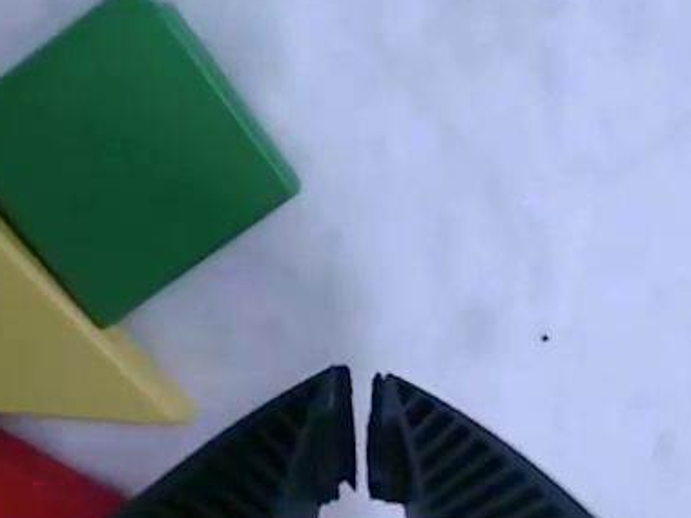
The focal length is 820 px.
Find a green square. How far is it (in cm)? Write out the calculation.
Pixel: (119, 172)
Endpoints: (38, 50), (197, 263)
Size in pixels = √((197 - 38)² + (263 - 50)²) = 266 px
Actual size ≈ 3.5 cm
Distance from the camera = focal length · actual size / size in pixels = 820 · 3.5 / 266 = 10.8 cm
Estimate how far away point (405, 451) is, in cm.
10.9
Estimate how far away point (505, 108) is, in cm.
12.3
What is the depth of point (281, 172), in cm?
11.6
